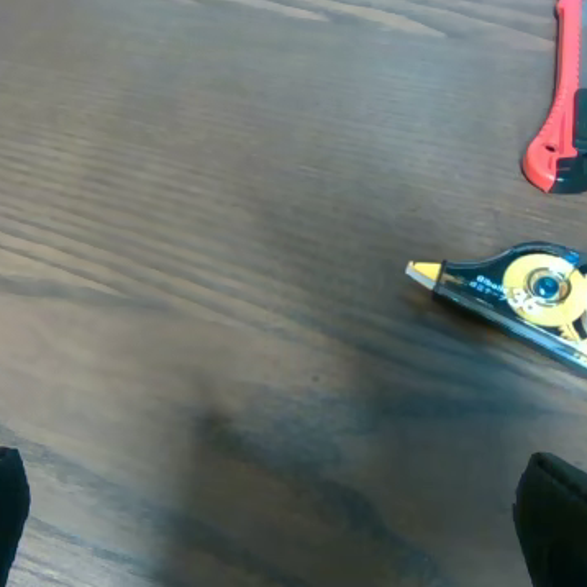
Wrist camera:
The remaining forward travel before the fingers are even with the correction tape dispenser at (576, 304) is 10.9 centimetres.
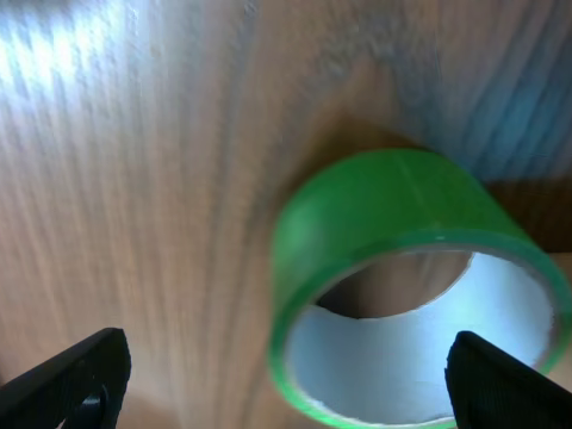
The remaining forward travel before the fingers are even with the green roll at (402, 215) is 2.6 centimetres.
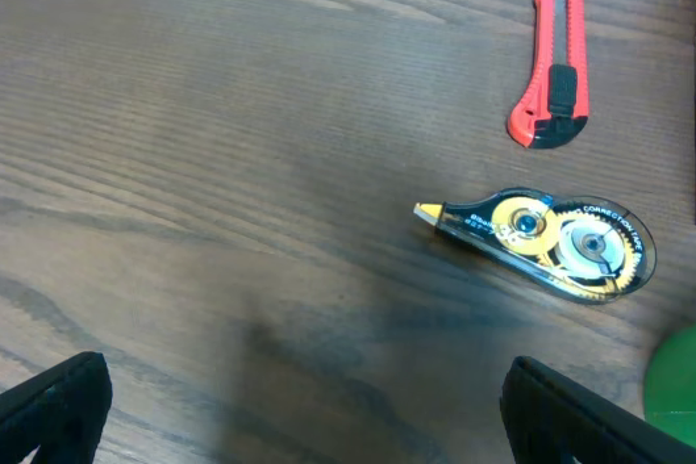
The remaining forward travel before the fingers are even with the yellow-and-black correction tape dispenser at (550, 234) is 10.9 centimetres.
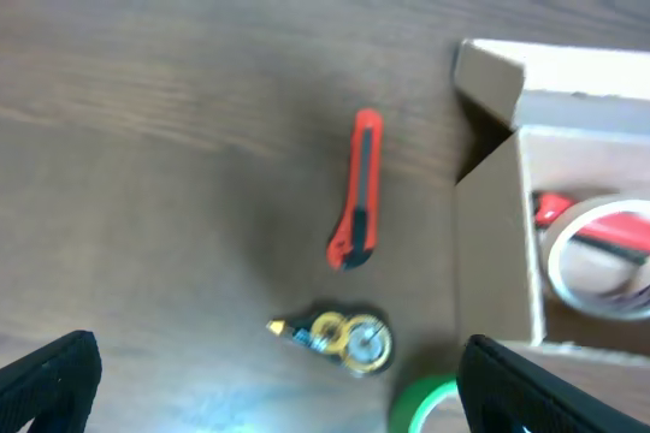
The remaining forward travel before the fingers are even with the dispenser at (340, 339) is 16.7 centimetres.
